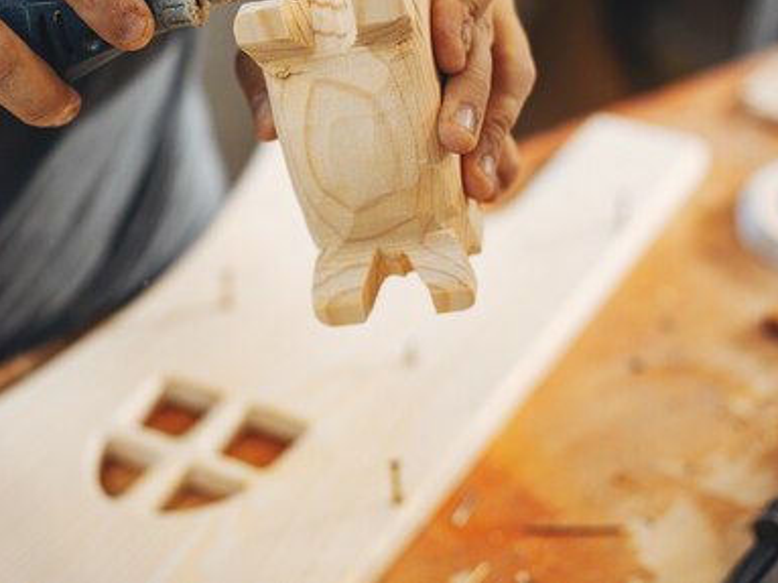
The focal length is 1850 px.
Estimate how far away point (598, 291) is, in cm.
93.4
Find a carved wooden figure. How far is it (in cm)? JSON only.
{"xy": [366, 122], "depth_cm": 69.3}
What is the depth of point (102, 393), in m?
0.90
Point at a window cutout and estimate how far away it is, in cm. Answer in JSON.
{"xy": [263, 439], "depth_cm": 88.0}
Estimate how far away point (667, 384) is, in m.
0.87
